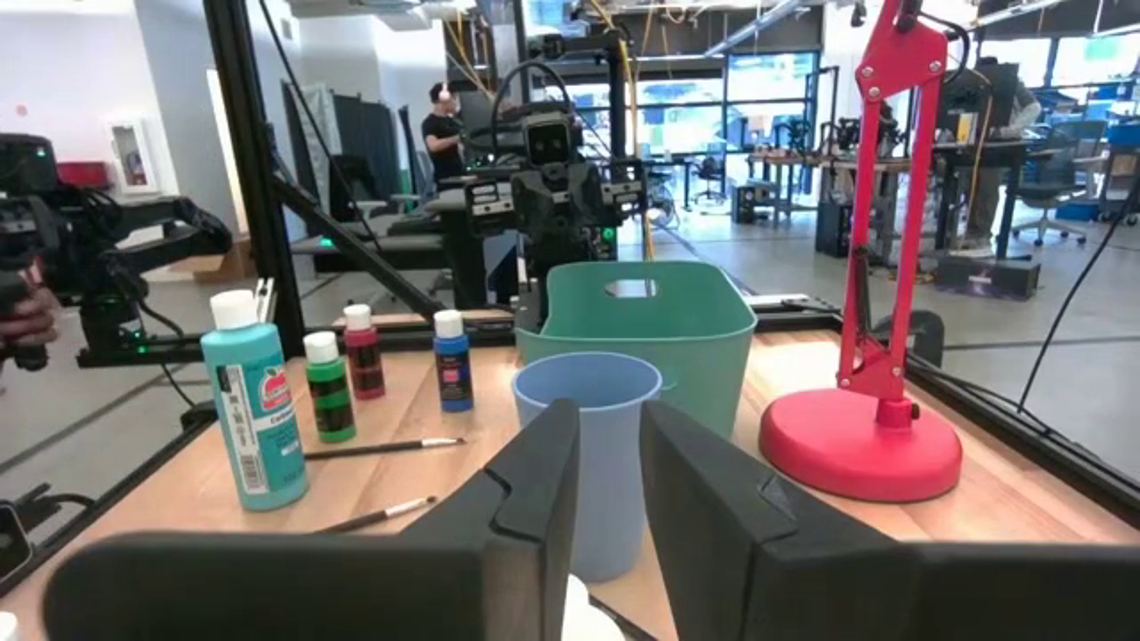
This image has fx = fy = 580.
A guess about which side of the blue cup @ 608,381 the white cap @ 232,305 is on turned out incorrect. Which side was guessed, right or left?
Right.
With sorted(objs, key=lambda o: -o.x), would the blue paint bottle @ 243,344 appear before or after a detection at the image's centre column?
After.
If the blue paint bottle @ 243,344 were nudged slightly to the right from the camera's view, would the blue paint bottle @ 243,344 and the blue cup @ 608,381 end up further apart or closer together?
Closer together.
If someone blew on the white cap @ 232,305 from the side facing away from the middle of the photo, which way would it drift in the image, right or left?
Right.
